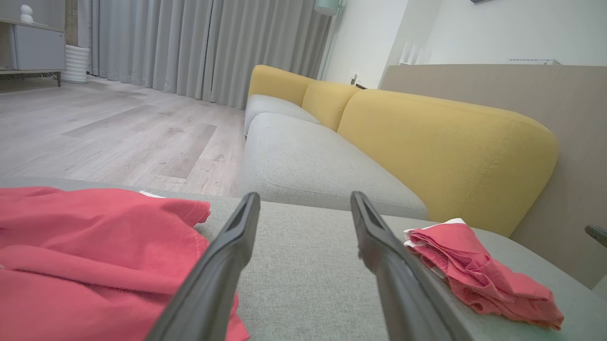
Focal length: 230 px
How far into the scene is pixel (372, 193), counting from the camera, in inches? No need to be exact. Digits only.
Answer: 26
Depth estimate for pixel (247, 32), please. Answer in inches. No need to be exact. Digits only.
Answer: 119
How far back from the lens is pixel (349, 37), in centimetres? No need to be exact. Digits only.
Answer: 250
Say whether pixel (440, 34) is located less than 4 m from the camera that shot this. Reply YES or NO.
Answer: YES.
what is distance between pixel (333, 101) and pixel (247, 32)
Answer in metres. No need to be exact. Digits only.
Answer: 2.09
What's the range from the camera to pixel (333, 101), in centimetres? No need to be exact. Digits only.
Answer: 178
